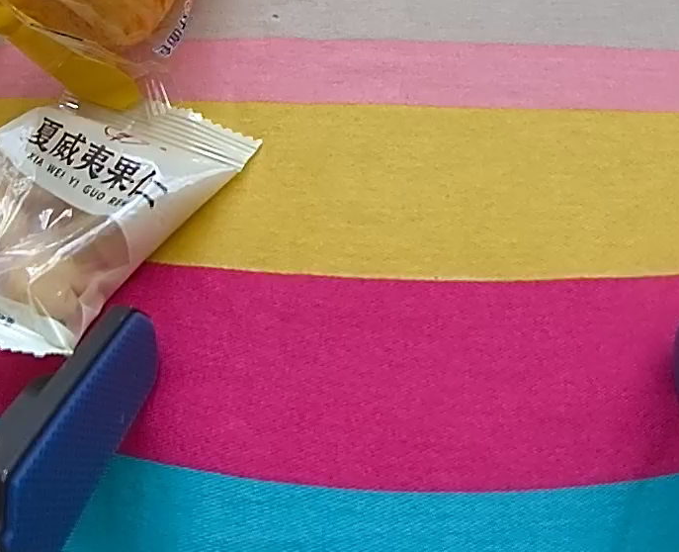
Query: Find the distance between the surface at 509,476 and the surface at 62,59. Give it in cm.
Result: 14.0cm.
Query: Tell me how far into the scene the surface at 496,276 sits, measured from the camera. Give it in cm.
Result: 12.4cm.
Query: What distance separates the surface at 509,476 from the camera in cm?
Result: 10.7cm.
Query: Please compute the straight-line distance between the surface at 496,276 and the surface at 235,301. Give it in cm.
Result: 5.4cm.
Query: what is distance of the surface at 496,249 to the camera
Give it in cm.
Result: 12.6cm.
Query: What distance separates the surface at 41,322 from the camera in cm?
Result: 10.9cm.
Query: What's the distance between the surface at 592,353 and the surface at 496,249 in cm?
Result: 3.0cm.
